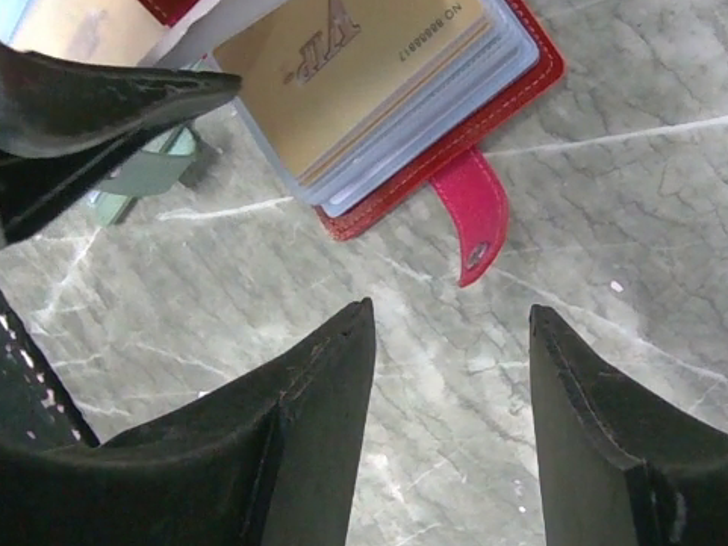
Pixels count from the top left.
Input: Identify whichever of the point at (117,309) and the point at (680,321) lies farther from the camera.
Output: the point at (117,309)
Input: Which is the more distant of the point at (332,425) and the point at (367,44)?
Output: the point at (367,44)
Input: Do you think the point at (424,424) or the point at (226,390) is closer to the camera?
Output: the point at (226,390)
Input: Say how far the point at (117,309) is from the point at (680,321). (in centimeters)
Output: roughly 23.6 centimeters
